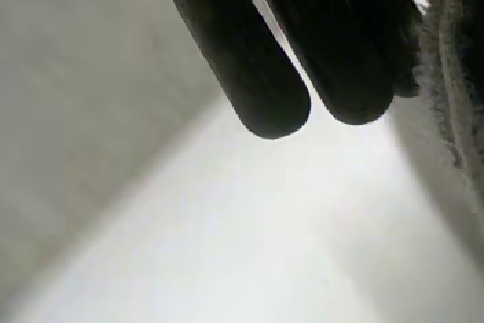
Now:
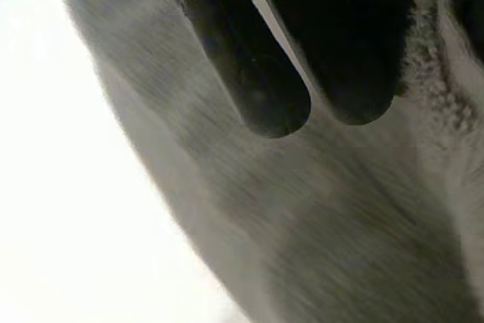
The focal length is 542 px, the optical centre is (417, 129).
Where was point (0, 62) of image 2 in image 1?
[178, 281]
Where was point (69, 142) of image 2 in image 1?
out of view
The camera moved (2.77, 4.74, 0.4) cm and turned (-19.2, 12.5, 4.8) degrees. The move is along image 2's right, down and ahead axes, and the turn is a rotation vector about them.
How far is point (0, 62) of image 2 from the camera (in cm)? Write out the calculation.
Same point in image 1: (178, 281)
Lens distortion: too large to triangulate
Estimated depth ~ 36.6 cm
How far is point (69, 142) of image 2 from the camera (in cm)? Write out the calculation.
Same point in image 1: out of view, so can't triangulate
Estimated depth ~ 29.4 cm
